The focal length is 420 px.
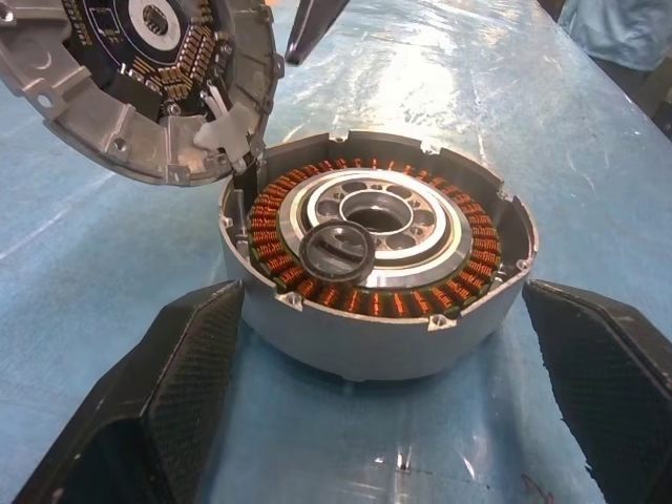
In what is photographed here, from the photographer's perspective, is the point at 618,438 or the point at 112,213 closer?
the point at 618,438

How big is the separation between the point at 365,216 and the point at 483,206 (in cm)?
4.8

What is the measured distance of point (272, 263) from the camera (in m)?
0.107

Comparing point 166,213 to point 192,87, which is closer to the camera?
point 192,87

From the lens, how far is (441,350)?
99mm

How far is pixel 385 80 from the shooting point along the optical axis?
314 millimetres

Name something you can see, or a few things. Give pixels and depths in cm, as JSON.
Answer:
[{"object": "lid", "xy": [147, 75], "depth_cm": 10.4}, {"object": "housing", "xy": [378, 252], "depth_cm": 10.9}]

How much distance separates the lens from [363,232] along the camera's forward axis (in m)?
0.111

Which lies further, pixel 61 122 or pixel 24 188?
pixel 24 188

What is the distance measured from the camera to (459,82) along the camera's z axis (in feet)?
1.041

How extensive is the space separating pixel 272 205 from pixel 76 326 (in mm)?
75

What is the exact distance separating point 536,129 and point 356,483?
0.804ft

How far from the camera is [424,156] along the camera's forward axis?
0.157 metres

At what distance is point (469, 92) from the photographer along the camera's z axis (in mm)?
302

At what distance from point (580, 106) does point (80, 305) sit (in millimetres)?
329

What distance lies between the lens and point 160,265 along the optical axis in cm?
15.3

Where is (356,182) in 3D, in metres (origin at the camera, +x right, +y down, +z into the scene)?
(0.006, -0.024, 0.132)

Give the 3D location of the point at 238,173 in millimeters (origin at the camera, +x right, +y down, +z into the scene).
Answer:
(-30, -25, 124)
